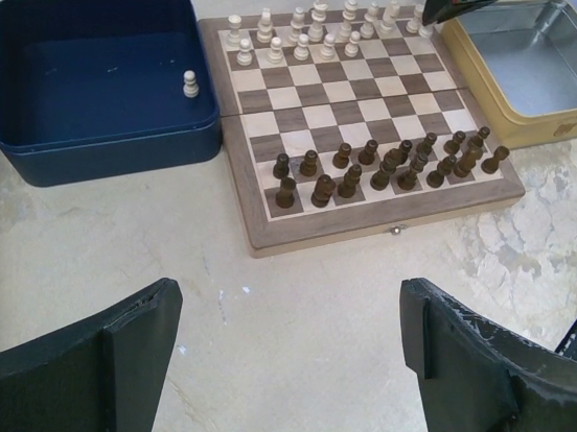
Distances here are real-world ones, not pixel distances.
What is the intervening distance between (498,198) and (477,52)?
174 millimetres

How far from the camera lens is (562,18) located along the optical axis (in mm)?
566

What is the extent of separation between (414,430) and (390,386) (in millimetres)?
38

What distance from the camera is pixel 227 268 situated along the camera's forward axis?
0.404 m

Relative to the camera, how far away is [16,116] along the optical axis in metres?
0.439

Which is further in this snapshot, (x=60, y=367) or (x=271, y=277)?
(x=271, y=277)

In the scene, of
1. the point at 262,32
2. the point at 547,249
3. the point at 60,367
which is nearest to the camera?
the point at 60,367

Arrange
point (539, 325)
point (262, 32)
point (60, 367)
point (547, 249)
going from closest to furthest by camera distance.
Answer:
point (60, 367)
point (539, 325)
point (547, 249)
point (262, 32)

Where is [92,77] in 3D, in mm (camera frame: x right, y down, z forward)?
(-205, -146, 484)

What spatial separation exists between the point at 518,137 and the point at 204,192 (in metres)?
0.345

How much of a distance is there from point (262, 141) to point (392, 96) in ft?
0.518

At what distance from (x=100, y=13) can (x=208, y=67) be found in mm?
143

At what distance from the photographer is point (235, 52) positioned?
0.491m

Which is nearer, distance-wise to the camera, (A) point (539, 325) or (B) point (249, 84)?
(A) point (539, 325)

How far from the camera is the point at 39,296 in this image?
1.234 feet

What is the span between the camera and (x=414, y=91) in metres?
0.494

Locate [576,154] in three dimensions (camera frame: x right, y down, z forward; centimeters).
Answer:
(34.6, -7.4, 51.3)

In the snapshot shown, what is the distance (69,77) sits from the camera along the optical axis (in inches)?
18.91

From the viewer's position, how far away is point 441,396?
109 mm

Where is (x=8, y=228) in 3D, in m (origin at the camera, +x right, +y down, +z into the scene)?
(-0.239, 0.010, 0.400)

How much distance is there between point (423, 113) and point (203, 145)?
0.780ft

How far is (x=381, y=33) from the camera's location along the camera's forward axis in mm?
533
